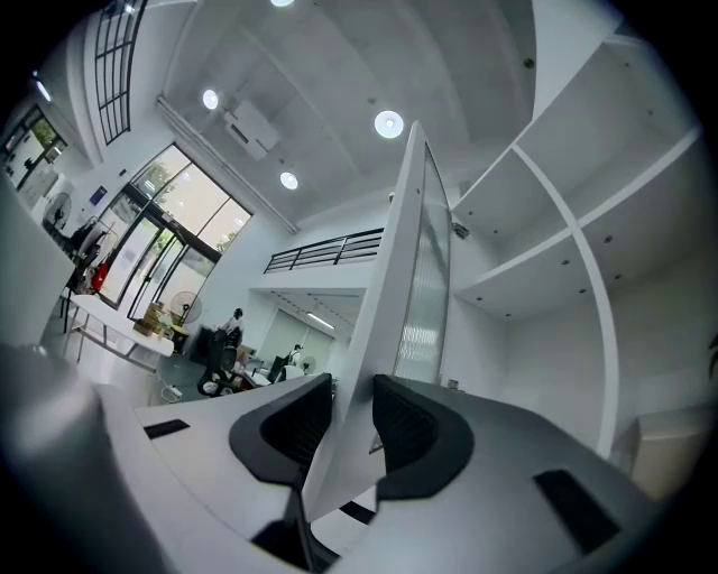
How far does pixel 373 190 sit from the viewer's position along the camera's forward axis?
3.888 m

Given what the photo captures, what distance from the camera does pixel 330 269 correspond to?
9.779 feet

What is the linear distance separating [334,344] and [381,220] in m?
5.580

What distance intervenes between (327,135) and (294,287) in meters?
3.816

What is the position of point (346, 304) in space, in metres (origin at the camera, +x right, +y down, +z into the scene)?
(-0.210, 0.294, 3.882)

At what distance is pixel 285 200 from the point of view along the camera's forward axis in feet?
16.349

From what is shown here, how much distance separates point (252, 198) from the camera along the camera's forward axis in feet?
14.906

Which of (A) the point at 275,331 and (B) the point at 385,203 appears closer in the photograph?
(B) the point at 385,203

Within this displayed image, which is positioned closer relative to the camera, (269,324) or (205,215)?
(205,215)

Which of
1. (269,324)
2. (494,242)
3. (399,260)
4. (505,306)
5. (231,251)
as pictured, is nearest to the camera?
(399,260)

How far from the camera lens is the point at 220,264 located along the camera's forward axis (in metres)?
4.040

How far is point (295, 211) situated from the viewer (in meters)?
5.356

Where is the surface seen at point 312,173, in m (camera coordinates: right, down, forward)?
(-1.227, -3.410, 4.228)

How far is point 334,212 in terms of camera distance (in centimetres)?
457.3

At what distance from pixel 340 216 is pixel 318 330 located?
4.414m

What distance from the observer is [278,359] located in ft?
16.898

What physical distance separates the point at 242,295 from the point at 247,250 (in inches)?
53.85

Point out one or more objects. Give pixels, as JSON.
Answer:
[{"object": "cabinet door", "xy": [411, 257]}]
